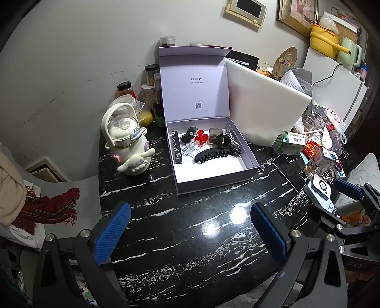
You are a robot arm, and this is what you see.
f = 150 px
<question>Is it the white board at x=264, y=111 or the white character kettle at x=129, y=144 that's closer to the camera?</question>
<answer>That would be the white character kettle.</answer>
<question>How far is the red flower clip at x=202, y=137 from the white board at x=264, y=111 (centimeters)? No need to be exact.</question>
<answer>It's about 22 centimeters.</answer>
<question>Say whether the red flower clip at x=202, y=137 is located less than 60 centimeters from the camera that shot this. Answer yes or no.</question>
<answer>Yes.</answer>
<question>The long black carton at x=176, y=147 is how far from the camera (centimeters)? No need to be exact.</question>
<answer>About 43 centimeters.</answer>
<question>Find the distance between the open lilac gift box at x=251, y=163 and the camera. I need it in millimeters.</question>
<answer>394 millimeters, roughly.</answer>
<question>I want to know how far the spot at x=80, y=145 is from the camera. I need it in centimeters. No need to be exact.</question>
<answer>It's 61 centimeters away.</answer>
